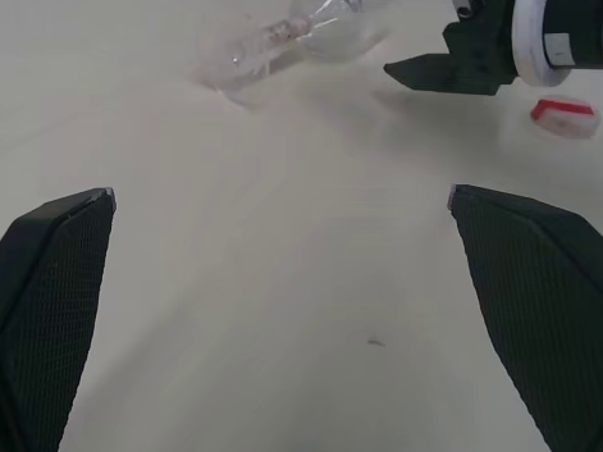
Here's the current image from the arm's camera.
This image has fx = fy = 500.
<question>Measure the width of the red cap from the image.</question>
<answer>2.6 cm</answer>
